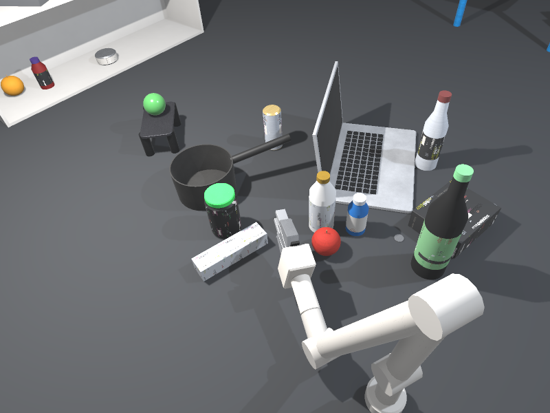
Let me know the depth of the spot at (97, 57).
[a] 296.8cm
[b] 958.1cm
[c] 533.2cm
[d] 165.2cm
d
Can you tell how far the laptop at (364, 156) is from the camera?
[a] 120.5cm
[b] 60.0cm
a
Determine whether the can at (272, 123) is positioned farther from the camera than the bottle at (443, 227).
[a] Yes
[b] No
a
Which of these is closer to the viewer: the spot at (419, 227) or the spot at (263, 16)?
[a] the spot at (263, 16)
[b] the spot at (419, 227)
b
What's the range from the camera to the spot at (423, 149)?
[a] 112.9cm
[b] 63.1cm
a
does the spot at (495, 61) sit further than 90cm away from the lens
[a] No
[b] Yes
b
